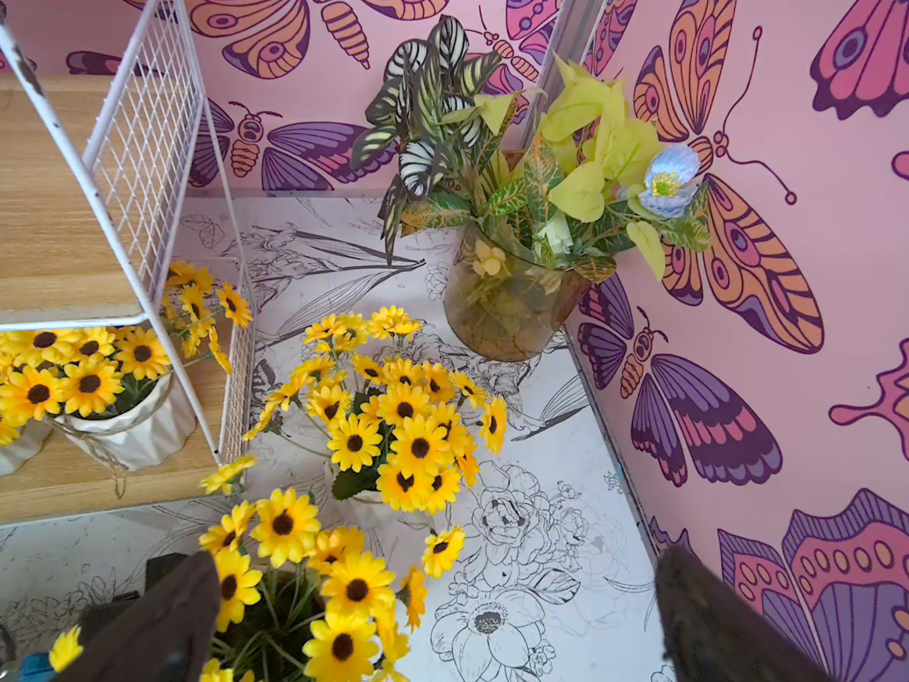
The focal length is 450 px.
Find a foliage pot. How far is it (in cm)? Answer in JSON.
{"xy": [511, 301], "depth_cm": 44.7}
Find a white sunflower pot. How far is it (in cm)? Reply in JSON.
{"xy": [142, 436], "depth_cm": 35.7}
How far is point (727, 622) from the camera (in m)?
0.074
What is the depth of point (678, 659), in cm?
8.9
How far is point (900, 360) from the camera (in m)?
0.260
